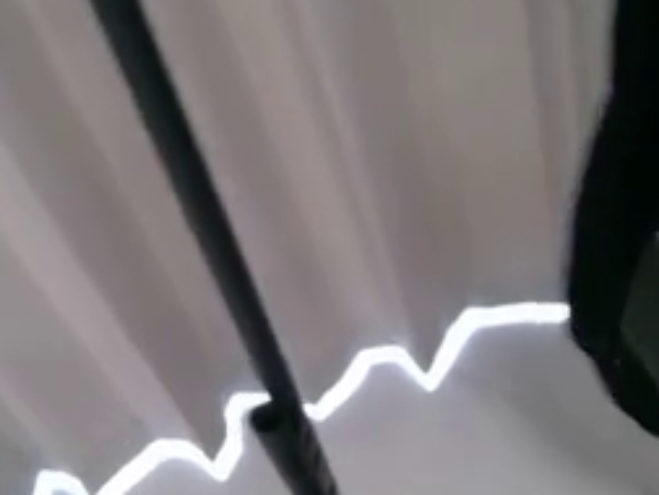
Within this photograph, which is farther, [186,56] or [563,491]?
[563,491]

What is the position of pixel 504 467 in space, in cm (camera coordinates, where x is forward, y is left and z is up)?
(127.8, -25.5, -32.7)

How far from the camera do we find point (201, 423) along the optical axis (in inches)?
53.58

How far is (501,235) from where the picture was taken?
1.351 metres

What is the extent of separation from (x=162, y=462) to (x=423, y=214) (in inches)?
23.35

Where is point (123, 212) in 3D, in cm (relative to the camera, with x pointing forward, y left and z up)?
(110.4, 27.4, 4.7)

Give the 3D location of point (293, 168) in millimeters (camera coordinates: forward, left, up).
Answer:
(1152, 53, 106)

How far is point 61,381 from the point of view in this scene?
125.3cm

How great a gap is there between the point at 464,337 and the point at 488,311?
0.058 metres

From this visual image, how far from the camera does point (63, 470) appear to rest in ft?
4.478

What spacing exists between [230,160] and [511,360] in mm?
591

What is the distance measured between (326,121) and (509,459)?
57.5cm

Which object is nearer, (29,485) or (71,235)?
(71,235)

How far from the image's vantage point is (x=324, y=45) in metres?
1.040

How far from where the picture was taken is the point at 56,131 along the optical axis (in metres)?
0.987

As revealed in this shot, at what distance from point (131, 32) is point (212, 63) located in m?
0.729

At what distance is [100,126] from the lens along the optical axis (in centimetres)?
100.9

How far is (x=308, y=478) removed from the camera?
0.509 metres

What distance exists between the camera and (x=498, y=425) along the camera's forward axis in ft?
4.338

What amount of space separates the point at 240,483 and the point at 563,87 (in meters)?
0.768

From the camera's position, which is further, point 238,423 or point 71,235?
point 238,423
